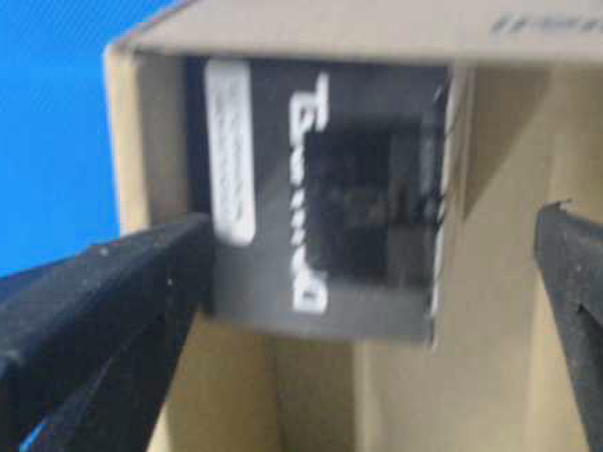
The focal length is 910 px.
What's the camera depth reading for point [20, 221]?
A) 0.14 m
B) 0.25 m
B)
Am I right that point [473, 320] is closer to the camera than point [510, 24], or not?
A) No
B) Yes
A)
Say which is more distant from the camera: point [371, 6] or point [98, 409].
A) point [371, 6]
B) point [98, 409]
A)
Find the distance between point [388, 55] and the camera.
A) 0.09 m
B) 0.15 m
B)
Please compute the straight-line distance between point [510, 24] and point [20, 221].
A) 0.15 m
B) 0.31 m
A)
Roughly how far is point [371, 6] from point [473, 320] in the actual scene?
A) 0.06 m
B) 0.09 m
B)
